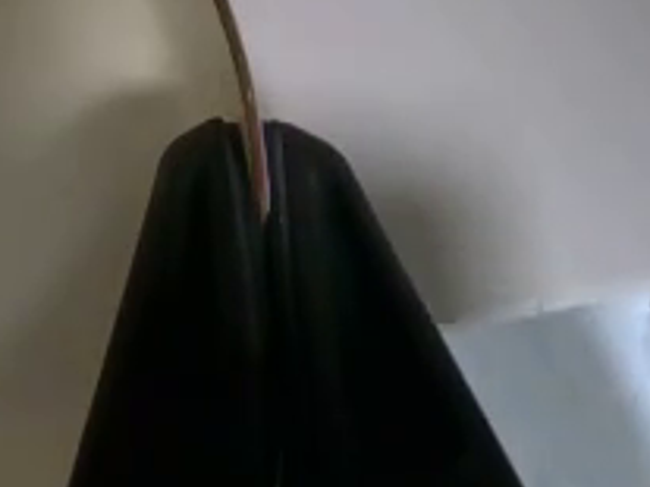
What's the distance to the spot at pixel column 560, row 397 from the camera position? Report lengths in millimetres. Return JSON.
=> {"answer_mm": 530}
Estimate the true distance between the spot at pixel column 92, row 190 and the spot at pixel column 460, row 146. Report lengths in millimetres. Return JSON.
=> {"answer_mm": 56}
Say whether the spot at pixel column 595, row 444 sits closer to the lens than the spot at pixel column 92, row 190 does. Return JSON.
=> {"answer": false}
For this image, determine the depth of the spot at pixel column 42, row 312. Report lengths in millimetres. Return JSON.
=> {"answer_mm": 157}
